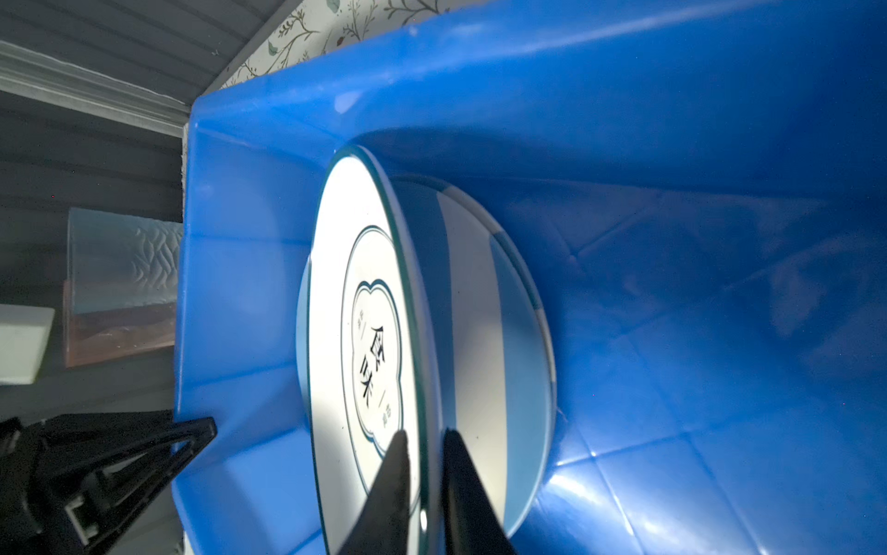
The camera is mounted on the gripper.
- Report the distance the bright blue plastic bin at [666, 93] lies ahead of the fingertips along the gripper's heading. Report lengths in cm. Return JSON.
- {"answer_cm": 1.1}
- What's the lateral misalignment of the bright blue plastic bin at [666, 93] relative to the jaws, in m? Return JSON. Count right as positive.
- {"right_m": 0.051}
